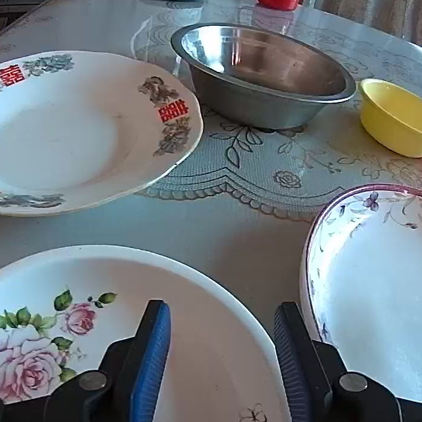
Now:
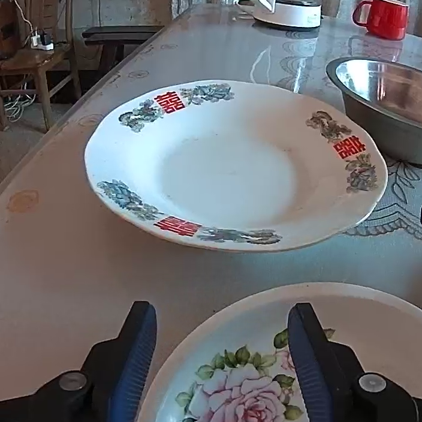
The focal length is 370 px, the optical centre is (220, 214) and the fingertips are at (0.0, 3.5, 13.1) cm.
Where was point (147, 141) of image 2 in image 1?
out of view
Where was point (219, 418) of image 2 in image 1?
[1, 376]
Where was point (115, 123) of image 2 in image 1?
out of view
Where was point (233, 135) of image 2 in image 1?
[68, 105]
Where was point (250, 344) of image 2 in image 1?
[30, 306]
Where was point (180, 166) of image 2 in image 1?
[10, 137]
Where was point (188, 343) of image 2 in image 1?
out of view
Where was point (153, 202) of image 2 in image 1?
out of view
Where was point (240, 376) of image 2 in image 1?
[21, 336]
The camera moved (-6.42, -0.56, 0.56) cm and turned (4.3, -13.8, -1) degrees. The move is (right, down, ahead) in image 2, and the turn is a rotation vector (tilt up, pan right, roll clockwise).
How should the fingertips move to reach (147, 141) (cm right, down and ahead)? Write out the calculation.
In image 1: out of view, so can't triangulate
Estimated depth ≈ 26.5 cm
Right of the camera ≈ -5.4 cm
Down from the camera ≈ -5.4 cm
From the fingertips = (right, down, depth) - fingertips = (-5.4, -5.4, 26.5) - (0.0, 3.5, 13.1) = (-5.4, -8.9, 13.4) cm
Would closing now pinch that exact spot? no
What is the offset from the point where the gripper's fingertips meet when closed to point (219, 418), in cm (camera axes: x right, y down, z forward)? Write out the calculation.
In image 1: (1, 376)
Lens distortion: too large to triangulate
Estimated depth ≈ 13.7 cm
Right of the camera ≈ 0.0 cm
Down from the camera ≈ 8.5 cm
From the fingertips = (right, down, depth) - fingertips = (0.0, 8.5, 13.7) - (0.0, 3.5, 13.1) = (0.0, 5.0, 0.6) cm
Would closing now pinch that exact spot? no
